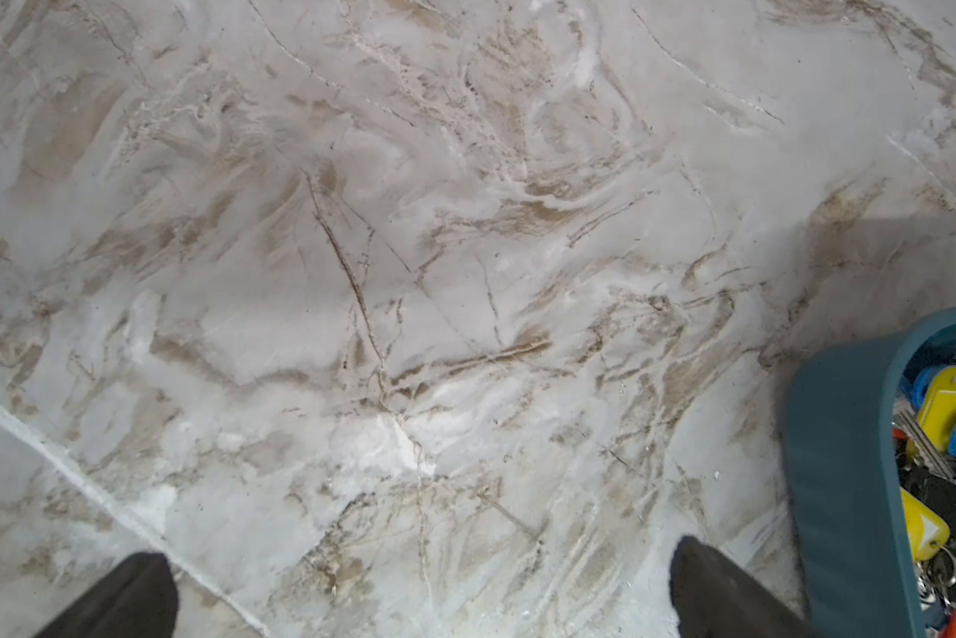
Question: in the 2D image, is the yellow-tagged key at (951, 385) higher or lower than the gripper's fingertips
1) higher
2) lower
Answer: 1) higher

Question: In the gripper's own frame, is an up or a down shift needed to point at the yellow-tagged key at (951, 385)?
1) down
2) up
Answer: 1) down

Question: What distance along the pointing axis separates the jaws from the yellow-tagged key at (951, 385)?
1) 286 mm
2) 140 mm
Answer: 2) 140 mm

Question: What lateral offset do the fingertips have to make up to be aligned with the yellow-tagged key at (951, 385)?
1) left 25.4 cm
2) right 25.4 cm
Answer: 2) right 25.4 cm

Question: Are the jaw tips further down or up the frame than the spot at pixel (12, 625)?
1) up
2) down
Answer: 1) up

